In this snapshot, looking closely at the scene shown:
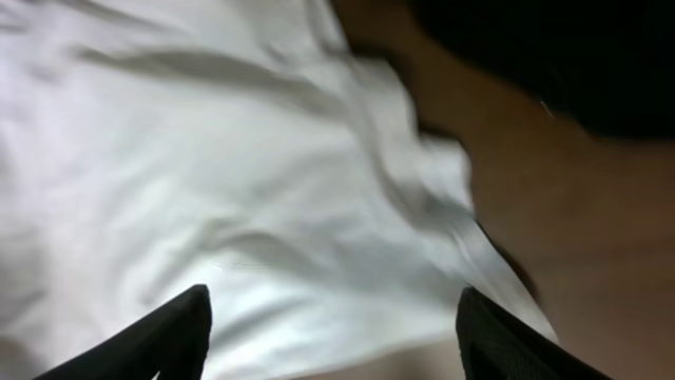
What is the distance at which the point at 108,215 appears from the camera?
0.272 m

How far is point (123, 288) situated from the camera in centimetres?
28.8

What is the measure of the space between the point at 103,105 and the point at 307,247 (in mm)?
182

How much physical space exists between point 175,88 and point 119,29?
0.176 ft

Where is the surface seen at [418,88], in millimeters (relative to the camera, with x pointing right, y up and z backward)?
(52, 62, -211)

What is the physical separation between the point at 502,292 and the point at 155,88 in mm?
283

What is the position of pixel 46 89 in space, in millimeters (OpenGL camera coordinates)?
(-214, 74, -252)

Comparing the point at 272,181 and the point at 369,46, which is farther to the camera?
the point at 272,181

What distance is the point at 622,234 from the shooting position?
21.5 centimetres

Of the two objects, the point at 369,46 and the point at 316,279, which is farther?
the point at 316,279

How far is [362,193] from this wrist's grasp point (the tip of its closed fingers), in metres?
0.146

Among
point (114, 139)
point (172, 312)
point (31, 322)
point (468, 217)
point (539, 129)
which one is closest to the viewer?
point (172, 312)

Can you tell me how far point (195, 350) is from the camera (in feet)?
0.281

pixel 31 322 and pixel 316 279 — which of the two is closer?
pixel 316 279

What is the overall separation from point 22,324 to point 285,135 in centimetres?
32.8

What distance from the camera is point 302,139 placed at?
0.233 metres

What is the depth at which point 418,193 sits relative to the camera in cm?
23.0

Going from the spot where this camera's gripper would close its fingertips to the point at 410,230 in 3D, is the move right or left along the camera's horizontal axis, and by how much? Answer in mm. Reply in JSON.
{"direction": "right", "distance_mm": 53}

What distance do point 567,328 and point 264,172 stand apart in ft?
0.791

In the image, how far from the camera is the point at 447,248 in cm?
23.7

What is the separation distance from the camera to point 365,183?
0.234 metres

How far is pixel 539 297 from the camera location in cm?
23.6

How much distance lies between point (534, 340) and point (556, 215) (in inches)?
7.32

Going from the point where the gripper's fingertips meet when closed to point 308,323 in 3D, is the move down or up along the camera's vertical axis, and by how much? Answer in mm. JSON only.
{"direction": "down", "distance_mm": 73}

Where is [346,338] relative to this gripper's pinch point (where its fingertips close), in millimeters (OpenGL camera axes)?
(10, -84, -176)

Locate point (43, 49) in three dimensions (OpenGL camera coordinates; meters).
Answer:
(-0.209, 0.100, -0.244)

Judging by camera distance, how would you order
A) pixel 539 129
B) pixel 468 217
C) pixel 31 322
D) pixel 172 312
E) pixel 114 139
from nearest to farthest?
pixel 172 312
pixel 539 129
pixel 468 217
pixel 114 139
pixel 31 322
